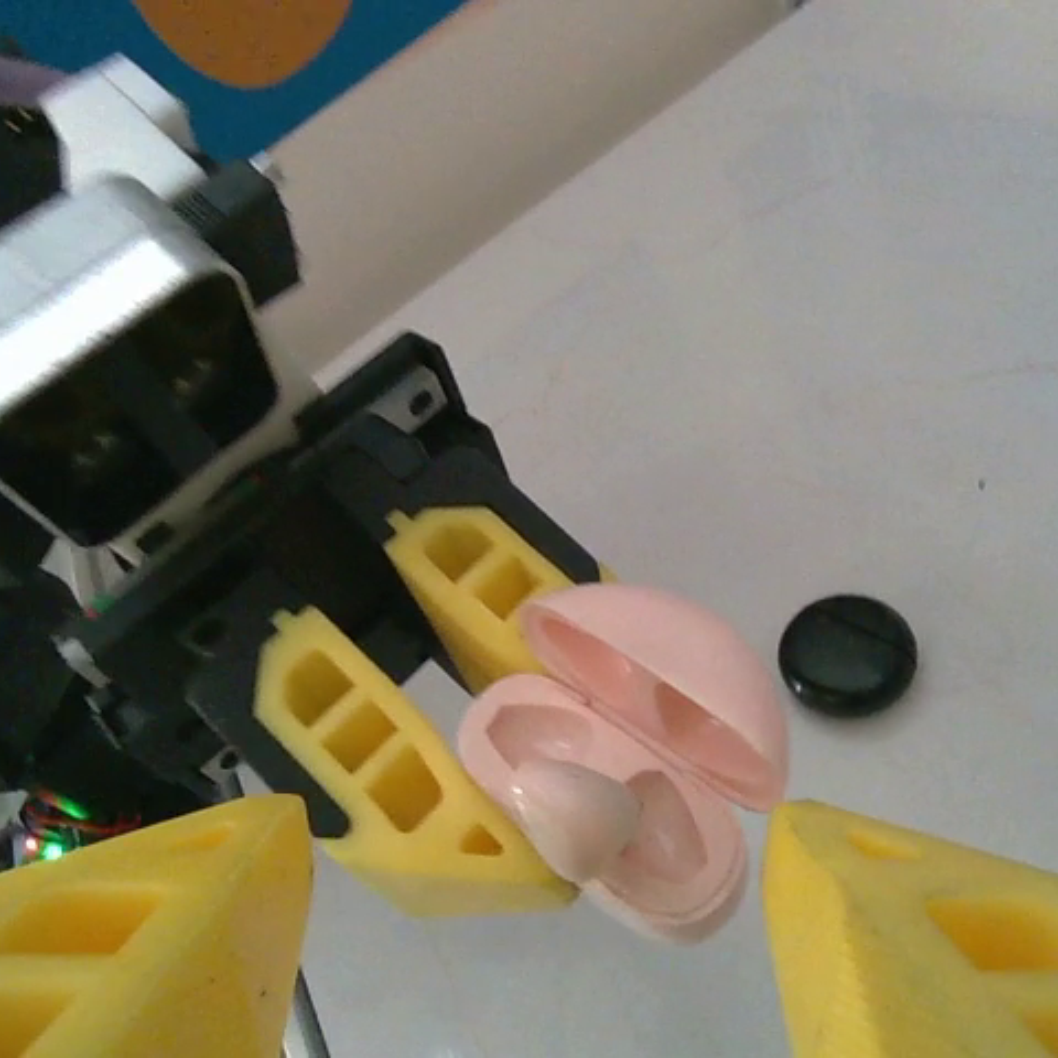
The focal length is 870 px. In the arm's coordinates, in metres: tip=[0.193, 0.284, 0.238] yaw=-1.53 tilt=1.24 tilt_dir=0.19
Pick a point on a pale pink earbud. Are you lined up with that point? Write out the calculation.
Pale pink earbud: at (580, 814)
Spot straight below the gripper: (636, 933)
Gap right in the picture ≈ -0.001 m
Gap up in the picture ≈ 0.009 m
Picture right, in the arm's axes = (cos(yaw), sin(yaw)) = (cos(-1.53), sin(-1.53)) = (0.041, -0.999)
Picture up, in the arm's axes = (-sin(yaw), cos(yaw)) = (0.999, 0.041)
Move = gap right * picture right + gap up * picture up = -0.001 * (0.041, -0.999) + 0.009 * (0.999, 0.041) = (0.009, 0.001) m
Goal = tip + move = (0.193, 0.284) + (0.009, 0.001) = (0.202, 0.285) m
Length of the move = sqrt(0.009^2 + 0.001^2) = 0.009 m
Lined up (within 0.02 m)? 0.009 < 0.02, so yes
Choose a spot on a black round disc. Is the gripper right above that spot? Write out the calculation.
Black round disc: at (849, 649)
Spot straight below the gripper: (636, 933)
Gap right in the picture ≈ 0.037 m
Gap up in the picture ≈ 0.144 m
Picture right, in the arm's axes = (cos(yaw), sin(yaw)) = (cos(-1.53), sin(-1.53)) = (0.041, -0.999)
Picture up, in the arm's axes = (-sin(yaw), cos(yaw)) = (0.999, 0.041)
Move = gap right * picture right + gap up * picture up = 0.037 * (0.041, -0.999) + 0.144 * (0.999, 0.041) = (0.145, -0.031) m
Goal = tip + move = (0.193, 0.284) + (0.145, -0.031) = (0.338, 0.253) m
Length of the move = sqrt(0.145^2 + (-0.031)^2) = 0.148 m
Lined up (within 0.02 m)? 0.148 >= 0.02, so no
